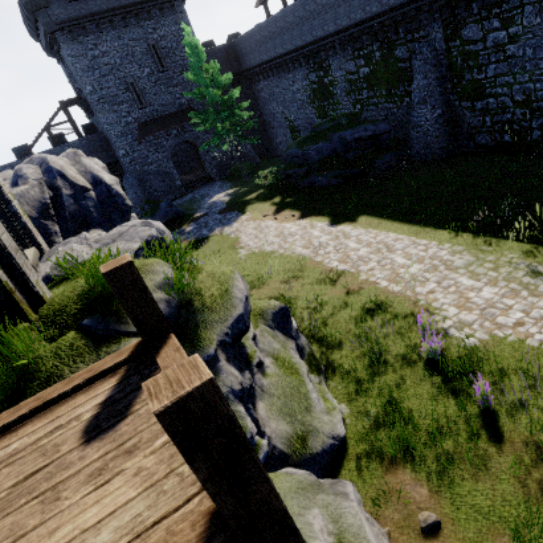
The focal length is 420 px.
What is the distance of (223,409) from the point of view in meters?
2.35

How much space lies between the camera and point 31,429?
15.5ft

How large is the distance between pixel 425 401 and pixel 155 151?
35.2 meters

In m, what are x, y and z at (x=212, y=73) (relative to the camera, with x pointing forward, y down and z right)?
(31.16, -13.80, -3.86)

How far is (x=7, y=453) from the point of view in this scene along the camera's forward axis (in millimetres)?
4479

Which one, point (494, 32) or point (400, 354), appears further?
point (494, 32)

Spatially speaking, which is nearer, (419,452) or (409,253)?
(419,452)

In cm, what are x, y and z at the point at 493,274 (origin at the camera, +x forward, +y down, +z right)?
(1091, 10, 612)

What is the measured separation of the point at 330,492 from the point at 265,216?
1945 cm

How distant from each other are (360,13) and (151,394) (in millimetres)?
27393

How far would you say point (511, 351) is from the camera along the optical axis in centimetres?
818

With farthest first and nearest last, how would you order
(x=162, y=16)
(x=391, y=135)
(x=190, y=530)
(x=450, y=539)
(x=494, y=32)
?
(x=162, y=16) > (x=391, y=135) > (x=494, y=32) > (x=450, y=539) > (x=190, y=530)

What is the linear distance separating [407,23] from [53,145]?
108 ft

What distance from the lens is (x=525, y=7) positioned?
648 inches

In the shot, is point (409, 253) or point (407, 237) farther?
point (407, 237)

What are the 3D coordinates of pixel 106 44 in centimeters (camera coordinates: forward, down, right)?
(3513, -1722, -1221)

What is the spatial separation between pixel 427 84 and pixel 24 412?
23.1m

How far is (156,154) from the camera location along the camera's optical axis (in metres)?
38.3

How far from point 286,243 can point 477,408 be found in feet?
40.8

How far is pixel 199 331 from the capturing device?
6974 mm

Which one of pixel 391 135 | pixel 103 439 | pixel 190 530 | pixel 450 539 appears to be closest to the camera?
pixel 190 530

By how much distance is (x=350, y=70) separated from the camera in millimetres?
28161

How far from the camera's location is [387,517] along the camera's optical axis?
6232 millimetres
